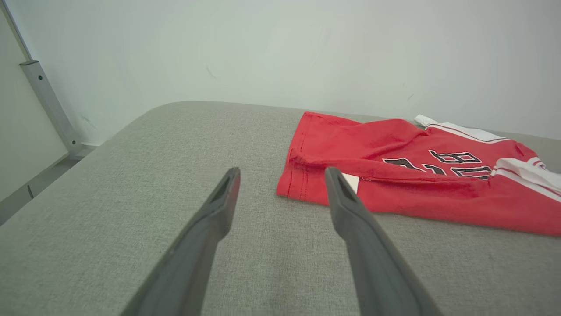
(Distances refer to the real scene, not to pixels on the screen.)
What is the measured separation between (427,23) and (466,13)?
0.301ft

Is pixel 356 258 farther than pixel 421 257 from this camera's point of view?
No

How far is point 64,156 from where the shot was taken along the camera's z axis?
27.33 inches

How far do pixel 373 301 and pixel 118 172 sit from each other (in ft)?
0.999

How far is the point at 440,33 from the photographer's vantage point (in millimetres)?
504

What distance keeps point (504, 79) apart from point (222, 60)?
2.528 feet

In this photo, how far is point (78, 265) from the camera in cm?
16.8

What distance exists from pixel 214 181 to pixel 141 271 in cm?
10.6

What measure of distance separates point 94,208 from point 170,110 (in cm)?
24.9

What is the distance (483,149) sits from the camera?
32.3 centimetres

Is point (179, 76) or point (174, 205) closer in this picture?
point (174, 205)

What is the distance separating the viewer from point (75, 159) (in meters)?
0.728

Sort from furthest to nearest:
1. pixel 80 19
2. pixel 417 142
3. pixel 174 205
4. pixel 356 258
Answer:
pixel 80 19, pixel 417 142, pixel 174 205, pixel 356 258

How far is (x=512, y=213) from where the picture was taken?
0.696 ft

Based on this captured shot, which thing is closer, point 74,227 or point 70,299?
point 70,299

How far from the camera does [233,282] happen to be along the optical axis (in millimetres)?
168

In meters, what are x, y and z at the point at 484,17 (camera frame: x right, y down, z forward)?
(0.492, -0.322, 0.476)

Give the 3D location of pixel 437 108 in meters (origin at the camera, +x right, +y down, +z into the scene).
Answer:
(0.461, -0.127, 0.607)

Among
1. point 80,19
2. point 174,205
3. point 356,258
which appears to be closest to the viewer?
point 356,258

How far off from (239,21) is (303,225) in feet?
1.699

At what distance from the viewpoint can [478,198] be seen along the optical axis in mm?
226

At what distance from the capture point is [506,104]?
0.586m

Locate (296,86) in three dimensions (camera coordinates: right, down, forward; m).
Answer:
(0.050, -0.184, 0.600)
